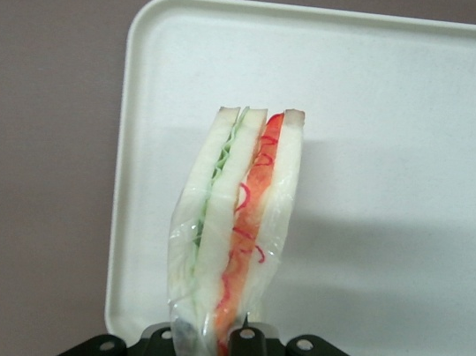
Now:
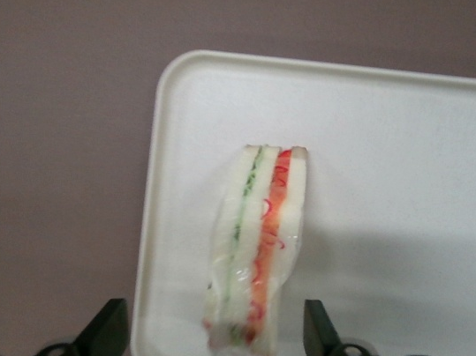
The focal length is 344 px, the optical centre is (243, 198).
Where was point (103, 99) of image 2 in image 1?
[68, 50]
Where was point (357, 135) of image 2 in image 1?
[344, 88]
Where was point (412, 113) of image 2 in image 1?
[403, 64]
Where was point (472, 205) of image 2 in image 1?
[464, 163]
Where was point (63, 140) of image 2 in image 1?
[24, 97]
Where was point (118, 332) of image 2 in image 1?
on the gripper
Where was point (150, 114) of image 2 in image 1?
[120, 68]
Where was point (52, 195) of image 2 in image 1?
[14, 158]
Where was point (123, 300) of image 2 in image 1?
on the gripper
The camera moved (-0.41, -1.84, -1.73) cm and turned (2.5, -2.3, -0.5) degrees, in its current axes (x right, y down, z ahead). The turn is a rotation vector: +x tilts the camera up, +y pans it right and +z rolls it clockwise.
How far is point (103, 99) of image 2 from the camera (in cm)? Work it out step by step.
In image 1: (68, 50)
Lens distortion: small
With the camera's turn undone = (68, 50) rotated by (-2.5, 2.3, 0.5) degrees = (89, 69)
Parallax in y = 69 - 99 = -30 px
Pixels from centre = 69 - 198 = -129 px
Depth = (focal length * move down - pixels from centre * move ahead) / parallax = (344 * (-1.84) - (-129) * (-1.73)) / (-30) = (-632.96 - 223.17) / (-30) = -856.13 / (-30) = 28.5 cm
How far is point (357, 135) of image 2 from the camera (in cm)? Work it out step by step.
In image 1: (344, 88)
Lens distortion: small
With the camera's turn undone = (344, 88) rotated by (-2.5, 2.3, 0.5) degrees = (359, 104)
Parallax in y = 104 - 135 = -31 px
Pixels from centre = 104 - 198 = -94 px
Depth = (focal length * move down - pixels from centre * move ahead) / parallax = (344 * (-1.84) - (-94) * (-1.73)) / (-31) = (-632.96 - 162.62) / (-31) = -795.58 / (-31) = 25.7 cm
